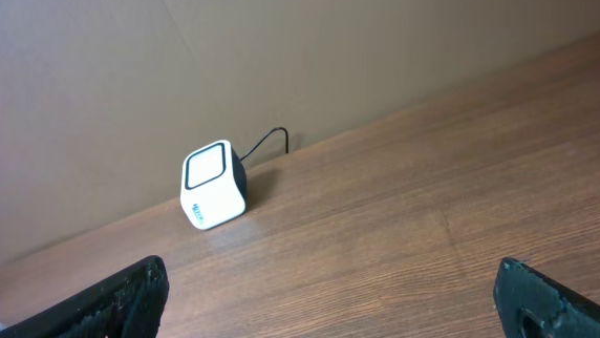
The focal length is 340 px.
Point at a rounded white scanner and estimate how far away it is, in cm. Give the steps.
Location: (214, 173)
Opposite edges: (181, 199), (244, 171)
Size in the image = √((244 - 181)² + (199 - 171)²) = 69 px
Real size ≈ 10.2 cm
Distance = focal length · real size / size in the image = 340 · 10.2 / 69 = 50.3 cm
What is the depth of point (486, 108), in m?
0.50
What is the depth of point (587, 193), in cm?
30.4
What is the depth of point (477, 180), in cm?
37.7
